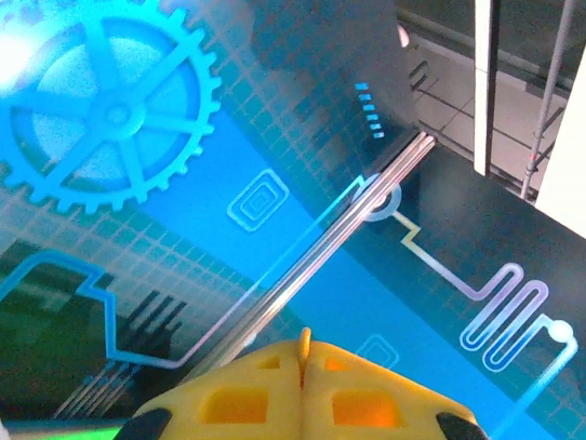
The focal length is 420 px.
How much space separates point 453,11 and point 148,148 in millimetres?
3195

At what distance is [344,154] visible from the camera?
870mm

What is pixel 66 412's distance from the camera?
78.2 cm

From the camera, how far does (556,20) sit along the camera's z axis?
104.81 inches

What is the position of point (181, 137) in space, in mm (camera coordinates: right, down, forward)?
(-157, -115, 589)

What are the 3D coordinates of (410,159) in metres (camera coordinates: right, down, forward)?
(0.282, -0.145, 1.005)

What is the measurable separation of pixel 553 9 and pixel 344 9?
283.3cm

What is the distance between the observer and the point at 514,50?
269.9 centimetres

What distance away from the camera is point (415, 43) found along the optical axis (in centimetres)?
328.6

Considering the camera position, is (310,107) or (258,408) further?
(310,107)

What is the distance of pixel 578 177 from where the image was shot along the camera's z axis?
2484mm

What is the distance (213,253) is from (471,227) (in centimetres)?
55.2

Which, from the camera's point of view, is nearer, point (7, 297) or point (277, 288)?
point (7, 297)

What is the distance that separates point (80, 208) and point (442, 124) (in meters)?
3.730

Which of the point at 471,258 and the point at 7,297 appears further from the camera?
the point at 471,258

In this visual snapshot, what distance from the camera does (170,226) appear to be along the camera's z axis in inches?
26.71

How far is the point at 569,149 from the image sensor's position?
2372 millimetres

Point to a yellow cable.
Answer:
(305, 337)
